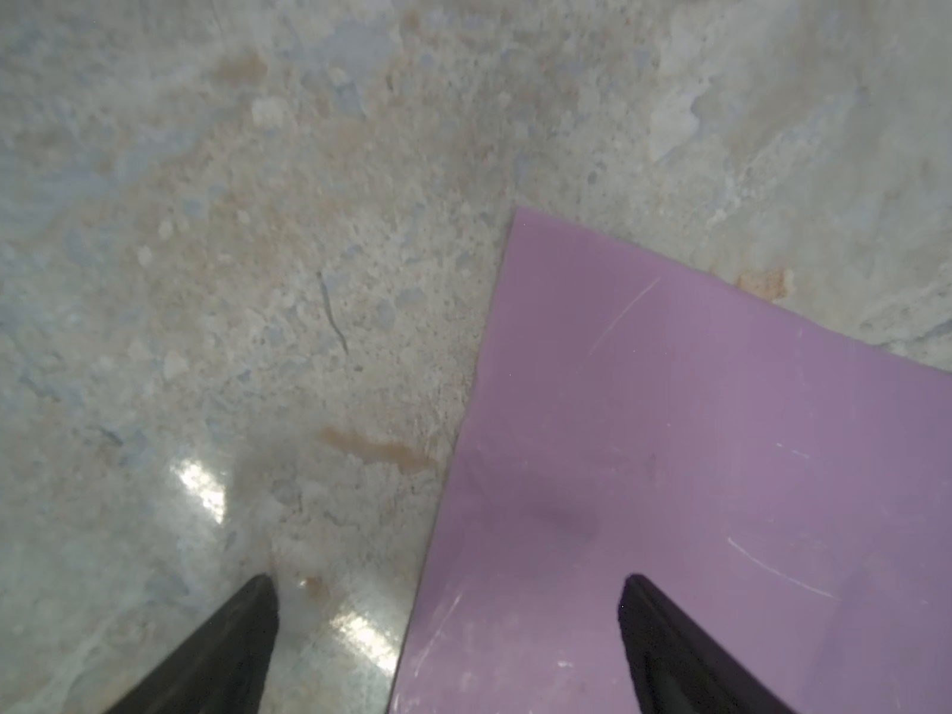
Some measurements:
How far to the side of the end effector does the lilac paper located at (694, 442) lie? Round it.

7 cm to the right.

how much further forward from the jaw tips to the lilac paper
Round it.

3 cm.

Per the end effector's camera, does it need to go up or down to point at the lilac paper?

Up.

